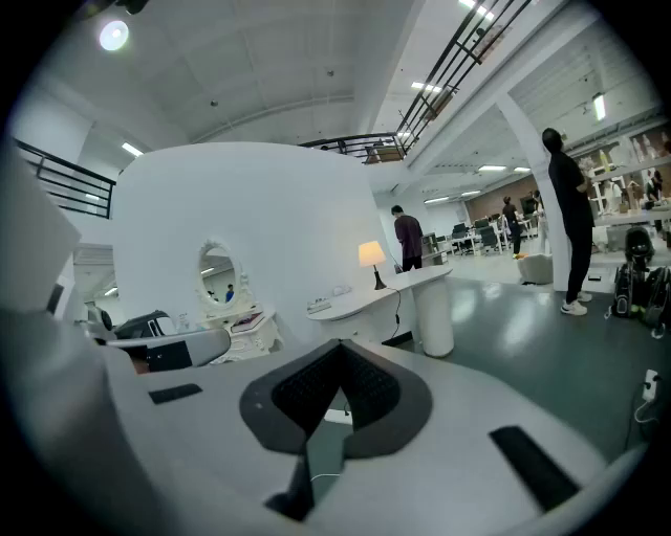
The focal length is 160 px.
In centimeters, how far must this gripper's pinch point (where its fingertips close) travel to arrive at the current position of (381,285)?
114.7

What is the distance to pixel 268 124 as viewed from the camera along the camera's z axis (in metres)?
2.89

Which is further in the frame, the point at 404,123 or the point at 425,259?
the point at 425,259

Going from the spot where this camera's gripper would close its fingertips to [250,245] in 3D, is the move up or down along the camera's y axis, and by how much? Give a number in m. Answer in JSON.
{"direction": "up", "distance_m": 0.240}

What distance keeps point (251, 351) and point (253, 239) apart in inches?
39.76

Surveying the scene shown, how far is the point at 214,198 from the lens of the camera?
4.492 ft

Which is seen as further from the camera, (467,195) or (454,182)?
(467,195)

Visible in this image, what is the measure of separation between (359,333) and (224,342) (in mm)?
981

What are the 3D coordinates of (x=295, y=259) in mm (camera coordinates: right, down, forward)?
(-419, -51, 1474)

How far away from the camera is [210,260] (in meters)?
1.46

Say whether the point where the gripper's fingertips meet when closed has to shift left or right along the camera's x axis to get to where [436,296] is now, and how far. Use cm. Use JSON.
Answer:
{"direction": "right", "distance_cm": 77.0}

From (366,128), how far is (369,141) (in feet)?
3.76

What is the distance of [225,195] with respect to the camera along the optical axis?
1.39m

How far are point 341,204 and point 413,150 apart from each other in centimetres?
267.5

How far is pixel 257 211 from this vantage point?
1426mm

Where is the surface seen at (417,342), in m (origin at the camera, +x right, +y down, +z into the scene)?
(0.833, 0.834, 1.478)

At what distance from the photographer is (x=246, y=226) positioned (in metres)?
1.42

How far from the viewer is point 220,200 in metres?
1.38

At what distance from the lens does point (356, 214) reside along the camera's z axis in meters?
1.52

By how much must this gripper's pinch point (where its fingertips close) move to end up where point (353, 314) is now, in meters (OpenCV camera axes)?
(0.099, 0.263, 0.860)

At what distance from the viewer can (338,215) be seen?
1505mm

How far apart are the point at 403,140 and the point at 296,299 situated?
433.9 cm

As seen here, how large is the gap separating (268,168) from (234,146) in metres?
0.61

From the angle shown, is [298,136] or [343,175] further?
[298,136]

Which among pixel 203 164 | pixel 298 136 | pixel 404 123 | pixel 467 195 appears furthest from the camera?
pixel 467 195

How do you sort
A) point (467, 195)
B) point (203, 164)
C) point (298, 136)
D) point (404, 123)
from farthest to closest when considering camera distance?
1. point (467, 195)
2. point (298, 136)
3. point (404, 123)
4. point (203, 164)

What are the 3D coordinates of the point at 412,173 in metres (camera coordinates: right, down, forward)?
(1.681, -2.096, 3.146)
